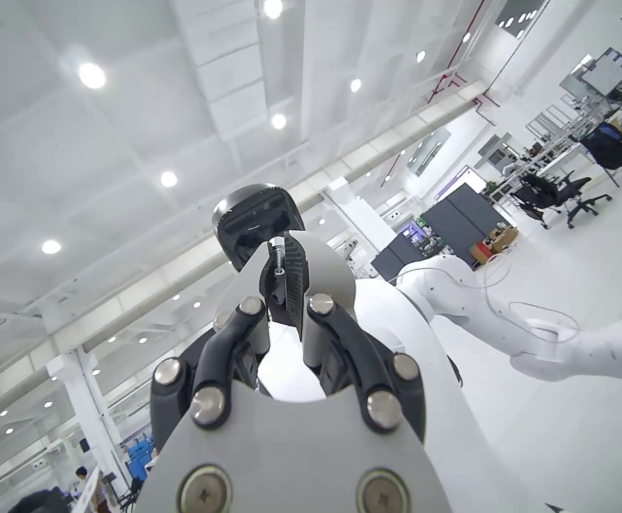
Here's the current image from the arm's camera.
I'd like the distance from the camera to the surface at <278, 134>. 3.85 metres
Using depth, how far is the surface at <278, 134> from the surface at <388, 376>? 4.26 metres
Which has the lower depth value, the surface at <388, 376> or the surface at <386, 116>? The surface at <388, 376>
